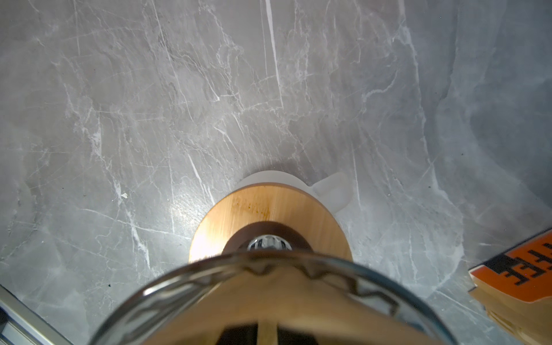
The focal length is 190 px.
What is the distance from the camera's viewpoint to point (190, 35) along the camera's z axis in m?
0.208

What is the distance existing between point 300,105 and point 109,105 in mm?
215

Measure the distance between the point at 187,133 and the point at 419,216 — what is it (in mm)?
260

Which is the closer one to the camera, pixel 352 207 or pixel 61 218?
pixel 352 207

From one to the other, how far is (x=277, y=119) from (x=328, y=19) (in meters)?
0.106

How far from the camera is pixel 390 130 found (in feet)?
0.645

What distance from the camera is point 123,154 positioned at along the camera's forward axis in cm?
22.4

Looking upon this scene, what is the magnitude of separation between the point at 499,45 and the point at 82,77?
434 millimetres

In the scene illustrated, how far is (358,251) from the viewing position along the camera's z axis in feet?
0.681

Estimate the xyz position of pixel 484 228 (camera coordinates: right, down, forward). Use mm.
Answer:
(217, 58, 195)

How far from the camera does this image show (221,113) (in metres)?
0.210

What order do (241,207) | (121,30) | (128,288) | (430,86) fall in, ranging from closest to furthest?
(241,207) < (430,86) < (121,30) < (128,288)

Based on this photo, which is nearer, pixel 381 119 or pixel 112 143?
pixel 381 119

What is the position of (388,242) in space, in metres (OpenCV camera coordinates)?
(0.126, 0.074, 0.204)

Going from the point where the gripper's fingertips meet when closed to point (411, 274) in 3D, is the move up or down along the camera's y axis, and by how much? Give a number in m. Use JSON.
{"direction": "down", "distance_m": 0.056}

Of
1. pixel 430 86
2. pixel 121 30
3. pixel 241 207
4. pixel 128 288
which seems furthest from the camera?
pixel 128 288

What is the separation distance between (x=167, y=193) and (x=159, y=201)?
13 mm

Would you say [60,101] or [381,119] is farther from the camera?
[60,101]

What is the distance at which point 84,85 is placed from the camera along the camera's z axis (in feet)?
0.728

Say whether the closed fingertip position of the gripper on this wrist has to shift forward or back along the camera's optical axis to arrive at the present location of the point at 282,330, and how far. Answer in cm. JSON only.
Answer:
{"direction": "back", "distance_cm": 3.3}

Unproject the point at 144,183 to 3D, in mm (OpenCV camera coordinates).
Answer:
(-144, 18, 224)

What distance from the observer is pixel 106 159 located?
22.6 cm

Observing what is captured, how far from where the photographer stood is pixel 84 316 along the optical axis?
243 millimetres

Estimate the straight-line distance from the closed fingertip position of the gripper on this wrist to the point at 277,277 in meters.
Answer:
0.023

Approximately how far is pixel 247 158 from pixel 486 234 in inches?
10.01

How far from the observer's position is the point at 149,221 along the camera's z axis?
226mm

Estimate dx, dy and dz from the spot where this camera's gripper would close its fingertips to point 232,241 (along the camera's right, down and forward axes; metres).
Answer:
(-0.021, -0.009, 0.021)
